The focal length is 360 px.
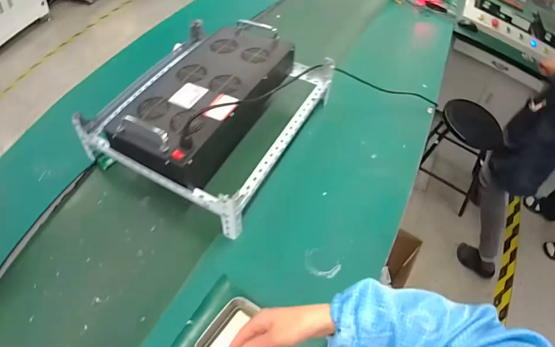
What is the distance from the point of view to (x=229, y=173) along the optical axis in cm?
84.8

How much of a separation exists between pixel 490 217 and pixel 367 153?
2.517 ft

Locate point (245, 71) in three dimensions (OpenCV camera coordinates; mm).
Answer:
(-75, -242, 822)

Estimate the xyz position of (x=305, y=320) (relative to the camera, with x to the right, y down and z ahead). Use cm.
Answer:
(3.3, 16.9, 38.7)

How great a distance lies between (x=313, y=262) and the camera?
2.308 ft

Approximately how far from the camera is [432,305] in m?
0.359

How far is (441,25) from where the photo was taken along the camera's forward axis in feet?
4.769

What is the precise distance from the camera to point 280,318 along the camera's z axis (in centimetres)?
39.7

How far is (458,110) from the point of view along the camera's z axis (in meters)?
1.482

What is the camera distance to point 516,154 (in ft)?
3.547

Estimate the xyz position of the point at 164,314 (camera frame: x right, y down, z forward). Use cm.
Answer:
(-21.8, 26.9, 62.3)

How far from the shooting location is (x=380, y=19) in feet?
4.872

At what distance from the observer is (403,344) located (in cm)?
33.9
